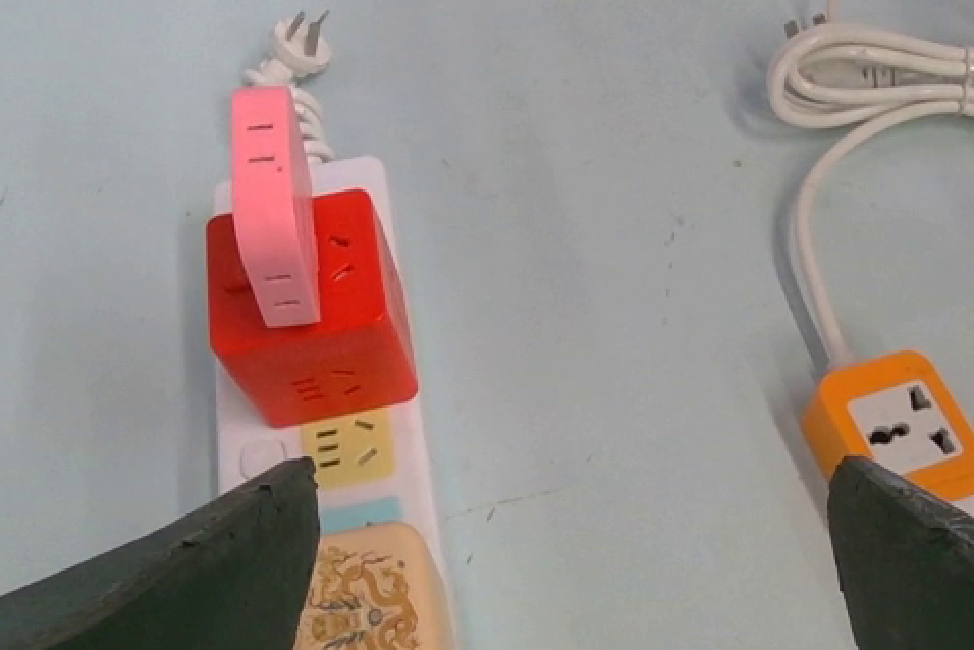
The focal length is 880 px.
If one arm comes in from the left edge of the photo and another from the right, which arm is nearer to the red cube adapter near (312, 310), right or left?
left
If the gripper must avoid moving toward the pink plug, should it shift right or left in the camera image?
right
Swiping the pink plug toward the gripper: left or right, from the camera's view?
right
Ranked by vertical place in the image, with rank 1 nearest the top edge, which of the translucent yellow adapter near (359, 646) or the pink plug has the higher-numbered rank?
the translucent yellow adapter
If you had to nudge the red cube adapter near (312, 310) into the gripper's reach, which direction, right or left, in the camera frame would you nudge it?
right
